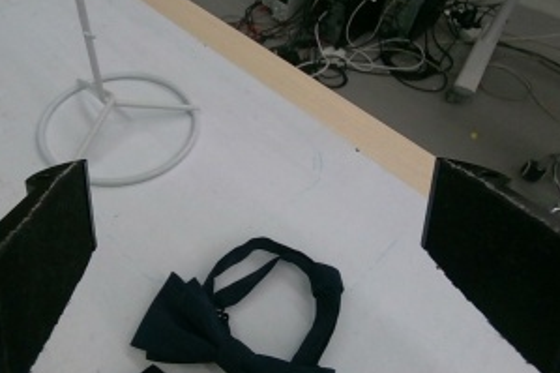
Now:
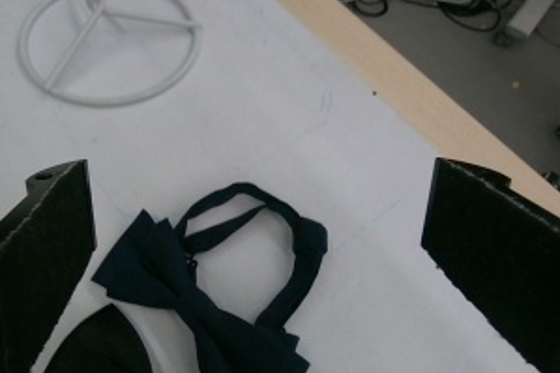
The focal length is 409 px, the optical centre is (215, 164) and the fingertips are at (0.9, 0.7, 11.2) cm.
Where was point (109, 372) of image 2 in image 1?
out of view
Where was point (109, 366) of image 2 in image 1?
out of view
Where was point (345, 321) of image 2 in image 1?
[371, 354]
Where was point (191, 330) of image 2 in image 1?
out of view
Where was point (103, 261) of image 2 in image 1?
[140, 325]
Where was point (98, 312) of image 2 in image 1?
out of view
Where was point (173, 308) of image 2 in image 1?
[213, 360]
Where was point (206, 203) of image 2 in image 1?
[228, 260]
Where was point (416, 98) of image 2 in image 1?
[393, 151]
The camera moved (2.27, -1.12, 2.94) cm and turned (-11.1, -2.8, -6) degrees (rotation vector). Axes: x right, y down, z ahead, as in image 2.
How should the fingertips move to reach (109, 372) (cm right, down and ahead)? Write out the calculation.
Match in image 1: out of view, so can't triangulate
Depth ≈ 19.0 cm
Right of the camera = (x - centre x) · depth / focal length = (109 - 215) · 19.0 / 409 = -4.9 cm
Down from the camera = (y - centre y) · depth / focal length = (372 - 164) · 19.0 / 409 = 9.7 cm
From the fingertips = (right, down, depth) - fingertips = (-4.9, 9.7, 19.0) - (0.9, 0.7, 11.2) = (-5.8, 9.0, 7.8) cm
Between the fingers? no
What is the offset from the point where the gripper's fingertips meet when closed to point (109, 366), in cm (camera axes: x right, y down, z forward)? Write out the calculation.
Match in image 1: out of view, so can't triangulate
Depth ≈ 19.1 cm
Right of the camera = (x - centre x) · depth / focal length = (109 - 215) · 19.1 / 409 = -5.0 cm
Down from the camera = (y - centre y) · depth / focal length = (366 - 164) · 19.1 / 409 = 9.4 cm
From the fingertips = (right, down, depth) - fingertips = (-5.0, 9.4, 19.1) - (0.9, 0.7, 11.2) = (-5.9, 8.7, 7.9) cm
Between the fingers? no
